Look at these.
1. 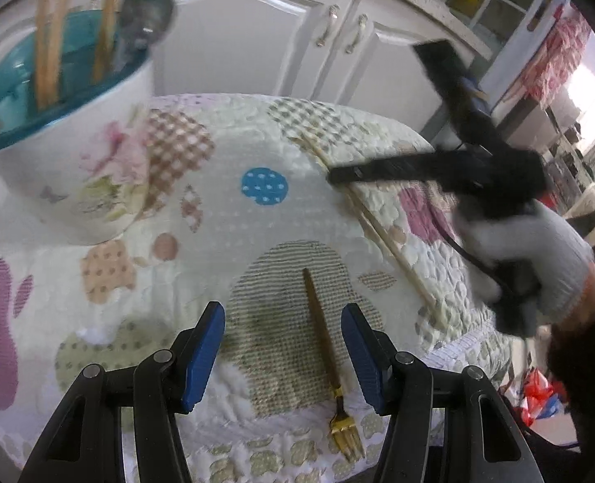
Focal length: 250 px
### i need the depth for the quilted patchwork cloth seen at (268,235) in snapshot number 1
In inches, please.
7.5 inches or so.

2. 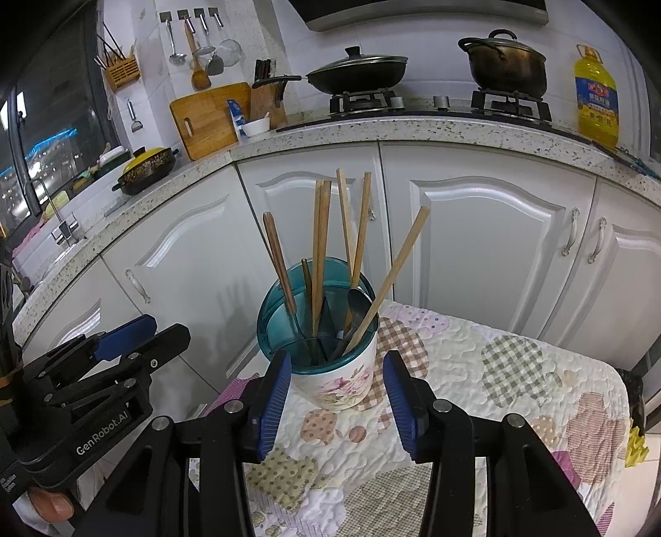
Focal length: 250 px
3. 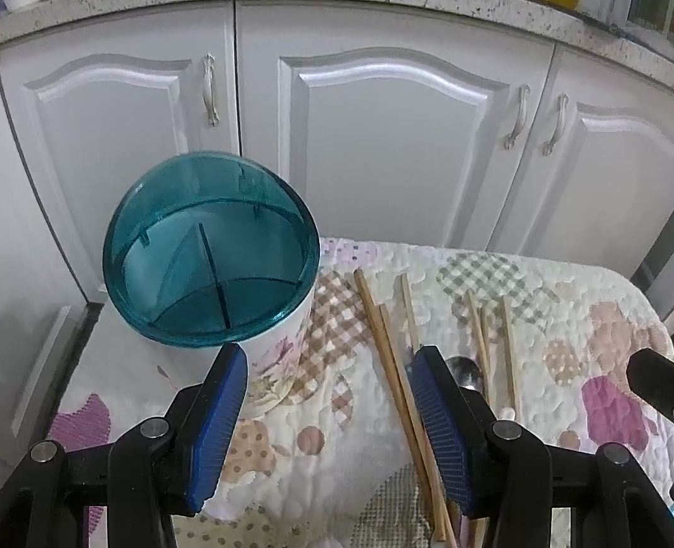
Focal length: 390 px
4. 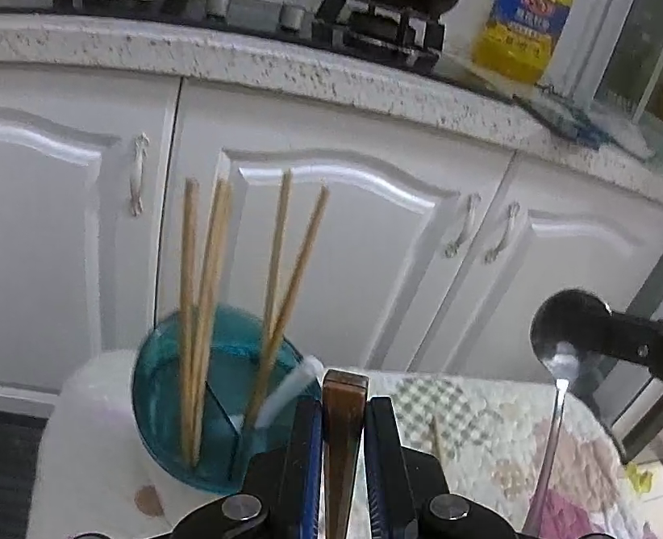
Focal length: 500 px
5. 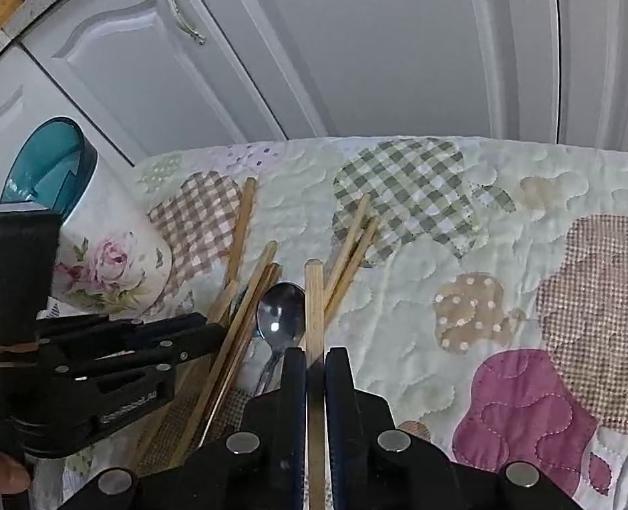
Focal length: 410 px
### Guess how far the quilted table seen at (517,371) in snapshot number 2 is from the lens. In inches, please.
Roughly 10.1 inches.

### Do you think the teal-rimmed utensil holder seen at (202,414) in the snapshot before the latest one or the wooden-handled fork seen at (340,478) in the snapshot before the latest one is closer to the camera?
The wooden-handled fork is closer to the camera.

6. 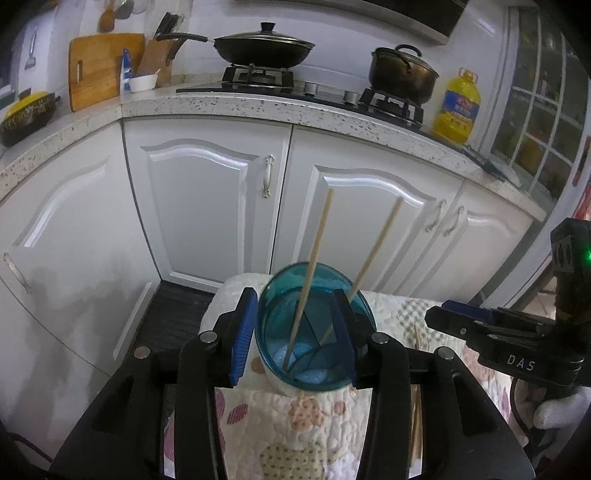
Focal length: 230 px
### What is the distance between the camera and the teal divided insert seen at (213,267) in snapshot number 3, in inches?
Roughly 9.8 inches from the viewpoint.

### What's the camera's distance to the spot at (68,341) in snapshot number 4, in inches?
I'd estimate 27.9 inches.

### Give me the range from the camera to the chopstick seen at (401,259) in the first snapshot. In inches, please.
Roughly 8.7 inches from the viewpoint.

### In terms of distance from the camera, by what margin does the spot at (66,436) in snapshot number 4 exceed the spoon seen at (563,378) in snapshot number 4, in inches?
Depth difference is 5.6 inches.

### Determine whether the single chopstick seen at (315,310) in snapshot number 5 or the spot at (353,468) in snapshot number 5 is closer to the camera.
It's the spot at (353,468) in snapshot number 5.

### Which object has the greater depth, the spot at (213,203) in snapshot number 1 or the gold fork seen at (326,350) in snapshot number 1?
It would be the spot at (213,203) in snapshot number 1.

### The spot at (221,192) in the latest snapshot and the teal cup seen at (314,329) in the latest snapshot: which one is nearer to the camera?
That would be the teal cup seen at (314,329) in the latest snapshot.

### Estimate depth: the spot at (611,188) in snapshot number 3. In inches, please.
Approximately 23.1 inches.

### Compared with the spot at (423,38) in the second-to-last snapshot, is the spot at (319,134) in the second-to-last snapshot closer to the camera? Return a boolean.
False

